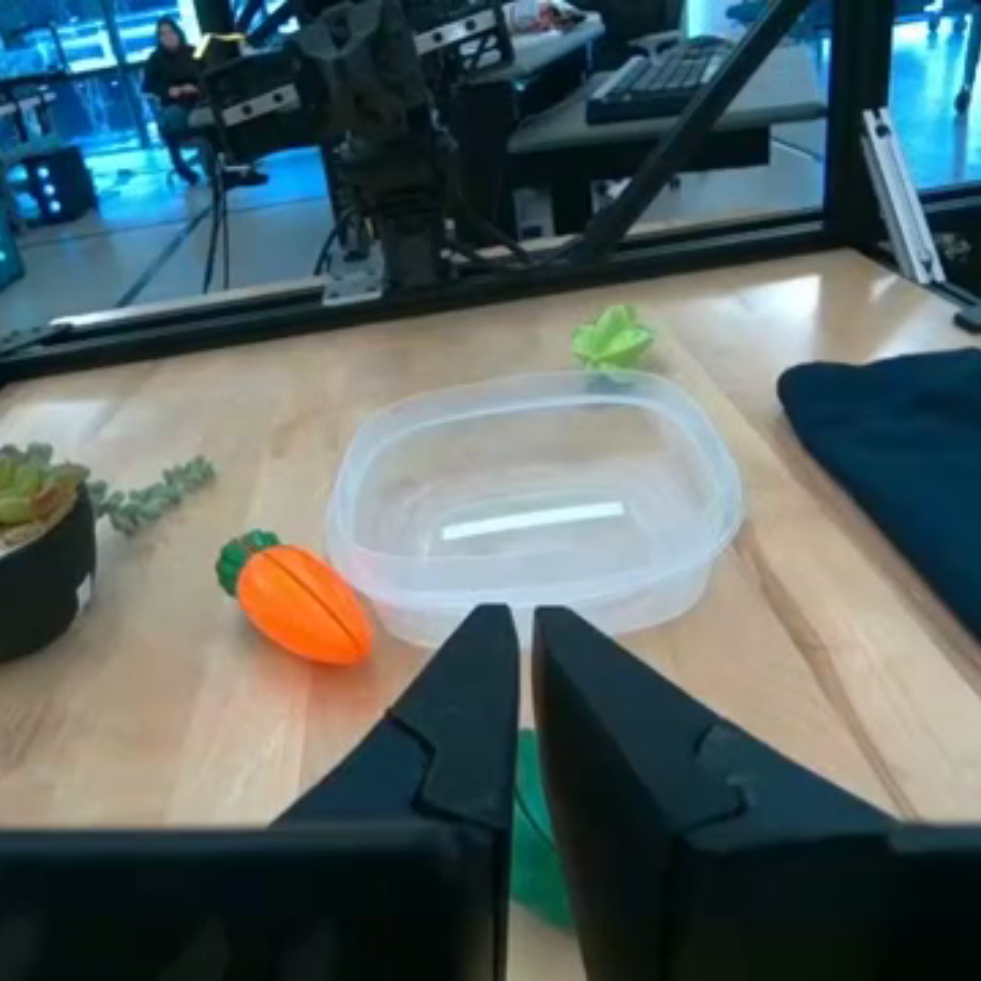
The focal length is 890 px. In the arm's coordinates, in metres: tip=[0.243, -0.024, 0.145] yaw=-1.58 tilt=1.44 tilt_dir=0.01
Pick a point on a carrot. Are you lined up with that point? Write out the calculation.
Carrot: pixel (298, 600)
Where the gripper would land if lowered vertically: below the image
Offset right in the image: about -0.090 m
Offset up in the image: about 0.205 m
Image right, in the arm's axes = (cos(yaw), sin(yaw)) = (cos(-1.58), sin(-1.58)) = (-0.009, -1.000)
Image up, in the arm's axes = (-sin(yaw), cos(yaw)) = (1.000, -0.009)
Move = offset right * image right + offset up * image up = -0.090 * (-0.009, -1.000) + 0.205 * (1.000, -0.009) = (0.206, 0.088) m
Goal = tip + move = (0.243, -0.024) + (0.206, 0.088) = (0.449, 0.064) m
Length of the move = sqrt(0.206^2 + 0.088^2) = 0.224 m
Lined up (within 0.02 m)? 0.224 >= 0.02, so no
